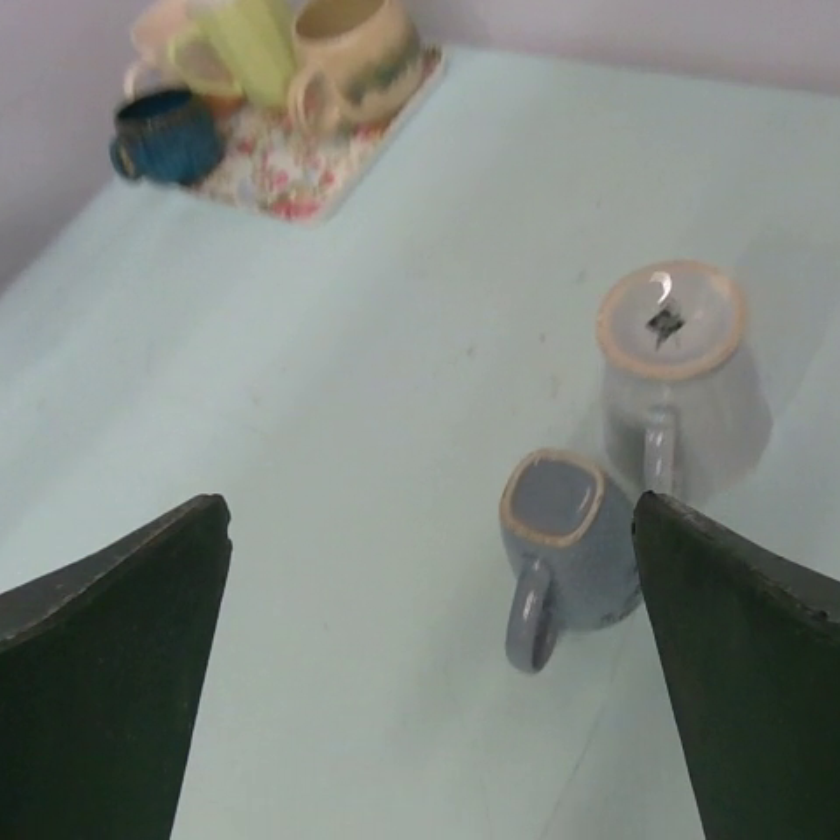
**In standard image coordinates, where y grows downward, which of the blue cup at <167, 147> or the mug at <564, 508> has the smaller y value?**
the blue cup

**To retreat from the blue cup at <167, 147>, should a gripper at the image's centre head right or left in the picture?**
right

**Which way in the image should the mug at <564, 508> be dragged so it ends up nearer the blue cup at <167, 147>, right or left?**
left

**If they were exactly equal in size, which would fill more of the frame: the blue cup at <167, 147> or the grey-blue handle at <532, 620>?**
the grey-blue handle

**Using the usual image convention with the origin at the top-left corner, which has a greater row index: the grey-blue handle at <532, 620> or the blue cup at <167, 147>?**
the grey-blue handle

